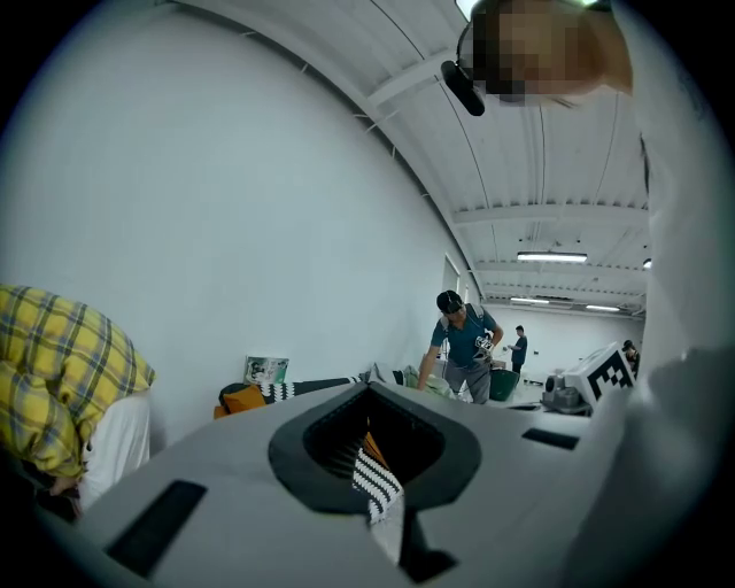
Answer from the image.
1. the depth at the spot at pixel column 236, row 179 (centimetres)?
Roughly 61.6 centimetres
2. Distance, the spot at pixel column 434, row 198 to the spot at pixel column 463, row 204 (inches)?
Roughly 24.4 inches
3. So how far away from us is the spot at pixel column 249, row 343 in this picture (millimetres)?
Roughly 719 millimetres
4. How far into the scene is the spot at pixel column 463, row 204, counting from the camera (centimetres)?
Roughly 219.4 centimetres
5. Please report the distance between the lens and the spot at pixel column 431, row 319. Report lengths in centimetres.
Roughly 227.1 centimetres
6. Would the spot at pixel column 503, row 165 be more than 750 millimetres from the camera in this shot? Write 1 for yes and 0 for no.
1
